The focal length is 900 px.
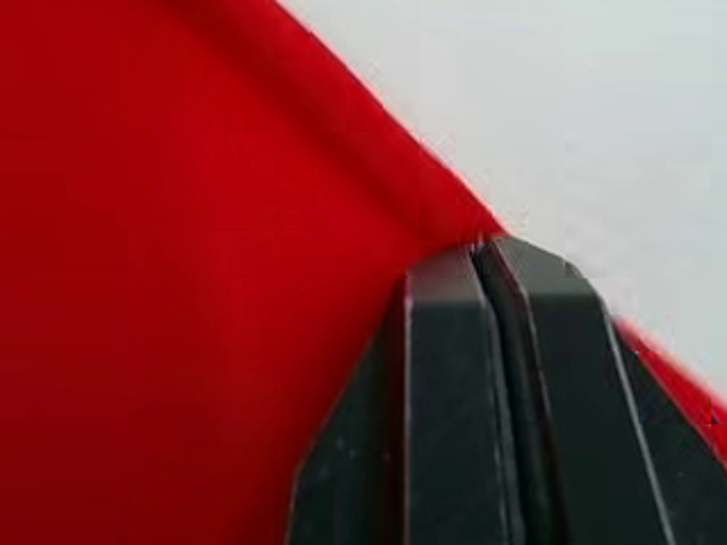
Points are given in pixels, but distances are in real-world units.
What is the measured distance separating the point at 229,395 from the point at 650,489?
0.146ft

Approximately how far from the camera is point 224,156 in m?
0.100

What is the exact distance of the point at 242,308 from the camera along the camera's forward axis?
94 millimetres

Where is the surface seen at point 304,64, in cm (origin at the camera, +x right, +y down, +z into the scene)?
(-0.7, -2.4, 10.5)

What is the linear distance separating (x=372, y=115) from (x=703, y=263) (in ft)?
0.149

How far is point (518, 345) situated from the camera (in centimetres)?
6.7

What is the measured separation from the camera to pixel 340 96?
0.341 feet

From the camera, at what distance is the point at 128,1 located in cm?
10.5

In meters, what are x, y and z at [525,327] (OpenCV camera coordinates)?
(0.012, 0.004, 0.067)

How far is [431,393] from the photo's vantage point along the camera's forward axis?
0.064 metres

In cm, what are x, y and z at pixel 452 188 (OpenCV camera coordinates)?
(1.0, -1.0, 10.3)

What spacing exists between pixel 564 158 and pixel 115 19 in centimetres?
5.6

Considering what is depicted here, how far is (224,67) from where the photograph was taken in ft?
0.342

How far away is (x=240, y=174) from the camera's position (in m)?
0.100

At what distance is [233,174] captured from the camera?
10.0 cm
